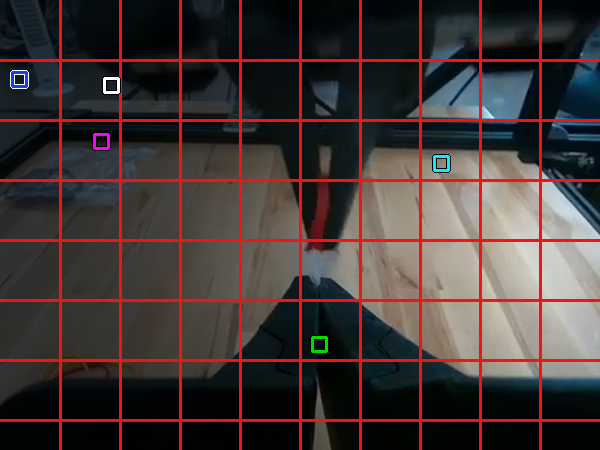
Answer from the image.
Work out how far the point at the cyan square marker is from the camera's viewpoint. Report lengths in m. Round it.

0.57 meters

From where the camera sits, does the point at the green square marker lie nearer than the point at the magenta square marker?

yes

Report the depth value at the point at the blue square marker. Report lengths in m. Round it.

3.51 meters

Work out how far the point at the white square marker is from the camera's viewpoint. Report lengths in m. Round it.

3.37 meters

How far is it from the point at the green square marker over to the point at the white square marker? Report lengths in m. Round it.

3.86 meters

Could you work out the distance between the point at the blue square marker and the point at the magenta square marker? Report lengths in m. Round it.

3.84 meters

